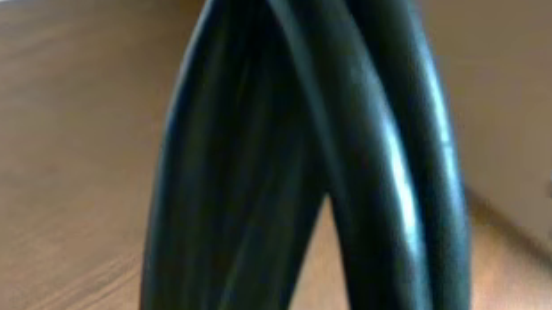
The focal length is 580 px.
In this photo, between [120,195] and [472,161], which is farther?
[472,161]

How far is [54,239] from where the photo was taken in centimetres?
51.6

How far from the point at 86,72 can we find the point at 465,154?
1.857 feet

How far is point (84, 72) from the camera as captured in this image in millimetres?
715

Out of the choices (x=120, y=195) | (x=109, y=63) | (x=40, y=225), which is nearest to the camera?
(x=40, y=225)

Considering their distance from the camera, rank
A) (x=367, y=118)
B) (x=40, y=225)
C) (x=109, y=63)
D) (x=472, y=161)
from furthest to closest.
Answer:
(x=472, y=161)
(x=109, y=63)
(x=40, y=225)
(x=367, y=118)

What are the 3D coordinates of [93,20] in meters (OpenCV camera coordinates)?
(-0.260, -0.191, 0.809)

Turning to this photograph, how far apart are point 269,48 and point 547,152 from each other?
876 mm

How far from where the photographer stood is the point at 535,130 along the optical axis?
2.817 ft

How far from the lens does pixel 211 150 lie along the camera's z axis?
6.3cm

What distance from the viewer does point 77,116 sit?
2.136ft

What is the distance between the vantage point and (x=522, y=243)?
0.898m

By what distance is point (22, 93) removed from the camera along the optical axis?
636 mm

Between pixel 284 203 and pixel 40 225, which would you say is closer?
pixel 284 203

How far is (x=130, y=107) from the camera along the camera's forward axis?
2.318 feet

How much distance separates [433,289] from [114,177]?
23.13 inches

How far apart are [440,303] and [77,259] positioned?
0.507 meters

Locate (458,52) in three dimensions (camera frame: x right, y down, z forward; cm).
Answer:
(24.8, -14.0, 87.3)

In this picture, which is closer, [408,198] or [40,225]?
[408,198]

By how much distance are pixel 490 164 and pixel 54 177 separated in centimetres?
63.3

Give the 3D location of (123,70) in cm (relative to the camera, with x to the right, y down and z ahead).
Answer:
(-20.3, -11.2, 75.5)

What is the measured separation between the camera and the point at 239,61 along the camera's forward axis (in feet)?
0.205
